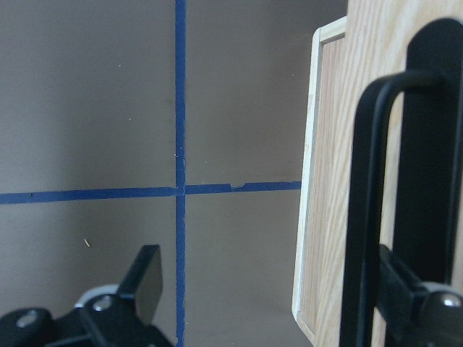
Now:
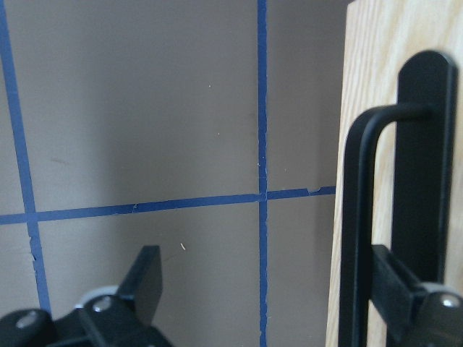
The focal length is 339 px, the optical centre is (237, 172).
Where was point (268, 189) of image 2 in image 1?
[186, 183]
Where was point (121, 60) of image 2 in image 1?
[16, 29]
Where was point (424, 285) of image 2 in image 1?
on the gripper
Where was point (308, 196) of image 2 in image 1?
[231, 193]
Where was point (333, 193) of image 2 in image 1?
[258, 190]
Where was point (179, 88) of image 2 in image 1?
[84, 66]
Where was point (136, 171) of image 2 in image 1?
[32, 156]
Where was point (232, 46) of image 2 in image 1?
[147, 24]
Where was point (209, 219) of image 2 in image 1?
[118, 213]
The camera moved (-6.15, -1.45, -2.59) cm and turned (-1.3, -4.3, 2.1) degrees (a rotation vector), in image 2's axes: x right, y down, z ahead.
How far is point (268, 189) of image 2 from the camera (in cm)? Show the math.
In image 1: (186, 183)
Lens distortion: small
Corrected for the turn = (186, 183) rotated by (1.3, 4.3, -2.1) degrees = (212, 177)
Parallax in x = 212 - 268 = -56 px
Pixels from centre = 212 - 237 = -25 px
Depth = (focal length * move right - pixels from centre * move ahead) / parallax = (339 * (-6.15) - (-25) * (-2.59)) / (-56) = (-2084.85 - 64.75) / (-56) = -2149.6 / (-56) = 38.4 cm
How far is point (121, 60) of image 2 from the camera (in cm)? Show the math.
In image 1: (16, 29)
Lens distortion: small
Corrected for the turn = (16, 29) rotated by (1.3, 4.3, -2.1) degrees = (44, 34)
Parallax in x = 44 - 121 = -77 px
Pixels from centre = 44 - 237 = -193 px
Depth = (focal length * move right - pixels from centre * move ahead) / parallax = (339 * (-6.15) - (-193) * (-2.59)) / (-77) = (-2084.85 - 499.87) / (-77) = -2584.72 / (-77) = 33.6 cm
